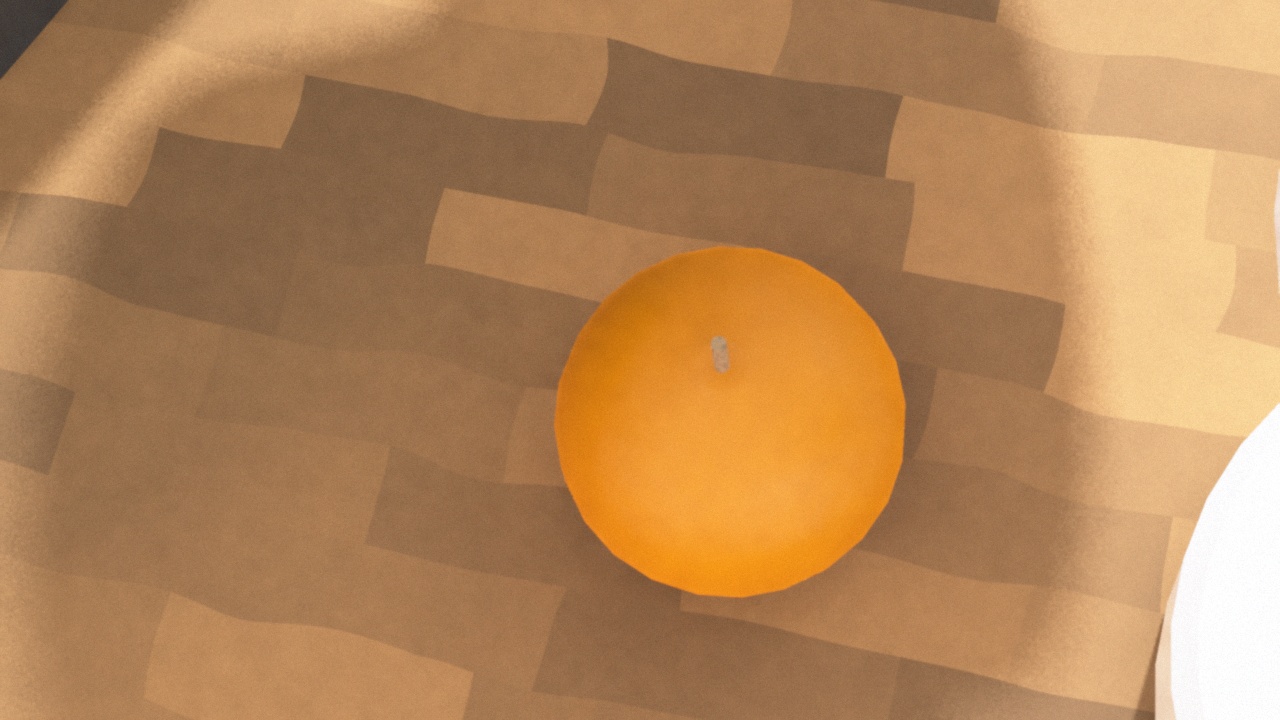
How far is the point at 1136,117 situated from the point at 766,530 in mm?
124

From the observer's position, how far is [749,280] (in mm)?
454

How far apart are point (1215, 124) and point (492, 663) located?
16.8 cm

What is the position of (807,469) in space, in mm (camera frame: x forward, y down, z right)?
(445, 18, 27)

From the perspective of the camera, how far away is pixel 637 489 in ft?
1.471

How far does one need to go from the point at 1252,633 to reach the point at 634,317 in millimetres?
113

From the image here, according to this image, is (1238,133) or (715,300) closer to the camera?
(715,300)

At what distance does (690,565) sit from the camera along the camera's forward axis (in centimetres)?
45.3

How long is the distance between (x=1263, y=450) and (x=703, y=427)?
0.094 meters

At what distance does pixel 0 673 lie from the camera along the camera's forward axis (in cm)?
49.4

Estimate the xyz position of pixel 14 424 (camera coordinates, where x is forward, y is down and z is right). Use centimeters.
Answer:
(51.1, 1.2, -11.7)

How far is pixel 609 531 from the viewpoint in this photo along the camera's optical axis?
0.459m

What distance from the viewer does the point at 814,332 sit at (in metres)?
0.450

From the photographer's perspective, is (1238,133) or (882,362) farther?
(1238,133)

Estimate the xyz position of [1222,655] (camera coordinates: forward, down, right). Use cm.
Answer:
(44.3, 4.8, 9.4)

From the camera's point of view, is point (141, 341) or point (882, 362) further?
point (141, 341)

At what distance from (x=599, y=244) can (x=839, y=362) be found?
8.0 centimetres

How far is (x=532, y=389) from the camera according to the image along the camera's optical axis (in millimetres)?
506

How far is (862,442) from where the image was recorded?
0.450 meters

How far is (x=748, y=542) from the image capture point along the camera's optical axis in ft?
1.471

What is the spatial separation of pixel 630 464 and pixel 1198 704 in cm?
9.9
